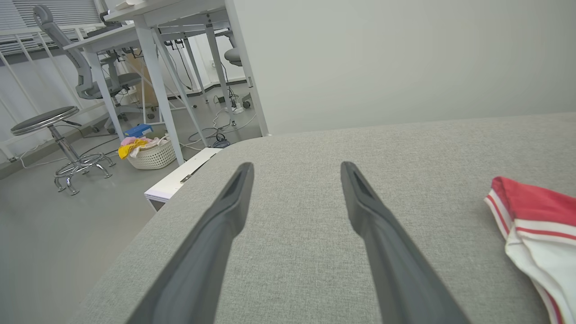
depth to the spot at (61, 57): 7.6 ft
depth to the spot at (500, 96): 1.8 ft
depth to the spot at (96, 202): 4.3 ft
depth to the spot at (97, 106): 8.9 ft
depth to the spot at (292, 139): 1.6 ft
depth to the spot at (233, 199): 0.3 ft
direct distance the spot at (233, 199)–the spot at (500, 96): 2.6 ft
